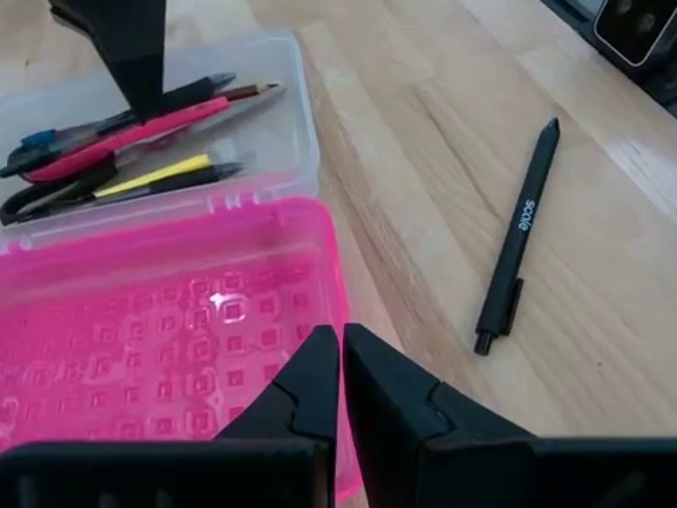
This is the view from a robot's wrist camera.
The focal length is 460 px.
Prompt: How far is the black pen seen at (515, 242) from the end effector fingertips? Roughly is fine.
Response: Around 0.15 m to the black pen seen at (515, 242).

